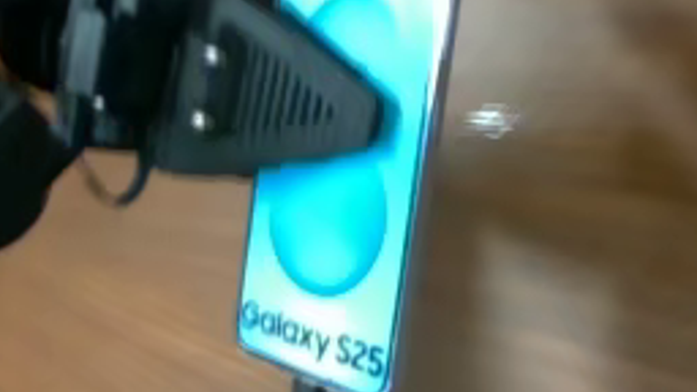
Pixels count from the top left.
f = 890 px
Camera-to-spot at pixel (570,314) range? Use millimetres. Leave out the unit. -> 354
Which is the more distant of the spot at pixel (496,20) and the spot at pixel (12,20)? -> spot at pixel (496,20)
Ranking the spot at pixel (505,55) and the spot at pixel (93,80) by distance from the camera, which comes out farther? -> spot at pixel (505,55)
